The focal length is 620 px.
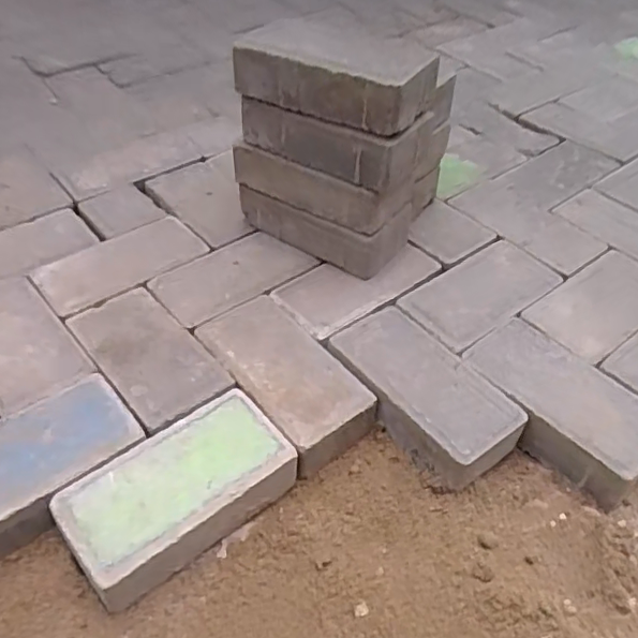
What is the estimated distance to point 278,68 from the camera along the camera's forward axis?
0.691 m

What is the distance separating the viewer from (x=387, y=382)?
2.233ft

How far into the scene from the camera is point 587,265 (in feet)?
2.672

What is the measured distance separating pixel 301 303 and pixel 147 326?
185 millimetres

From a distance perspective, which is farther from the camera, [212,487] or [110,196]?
[110,196]

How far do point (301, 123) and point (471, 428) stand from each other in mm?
375

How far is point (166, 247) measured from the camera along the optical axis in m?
0.839

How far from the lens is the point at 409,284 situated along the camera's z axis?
775 mm

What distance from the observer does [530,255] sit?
0.827 meters

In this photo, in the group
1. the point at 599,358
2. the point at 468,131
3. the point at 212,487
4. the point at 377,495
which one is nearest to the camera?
the point at 212,487

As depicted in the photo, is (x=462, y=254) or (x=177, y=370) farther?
(x=462, y=254)

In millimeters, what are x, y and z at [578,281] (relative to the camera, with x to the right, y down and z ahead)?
(330, -48, 794)

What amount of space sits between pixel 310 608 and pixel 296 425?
17.0 centimetres

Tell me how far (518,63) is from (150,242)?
32.38 inches

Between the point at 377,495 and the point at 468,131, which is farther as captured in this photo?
the point at 468,131

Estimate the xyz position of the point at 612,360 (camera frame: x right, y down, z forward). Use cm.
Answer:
(33.2, 4.7, 70.6)

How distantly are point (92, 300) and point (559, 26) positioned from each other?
1206 mm

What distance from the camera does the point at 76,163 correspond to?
0.998 metres

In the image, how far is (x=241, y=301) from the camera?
2.496ft

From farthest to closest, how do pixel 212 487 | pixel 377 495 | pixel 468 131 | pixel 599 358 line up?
1. pixel 468 131
2. pixel 599 358
3. pixel 377 495
4. pixel 212 487

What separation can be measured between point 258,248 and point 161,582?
1.430 ft

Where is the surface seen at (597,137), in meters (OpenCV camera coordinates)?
(0.474, -0.308, 1.062)

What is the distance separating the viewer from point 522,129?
1.068 metres
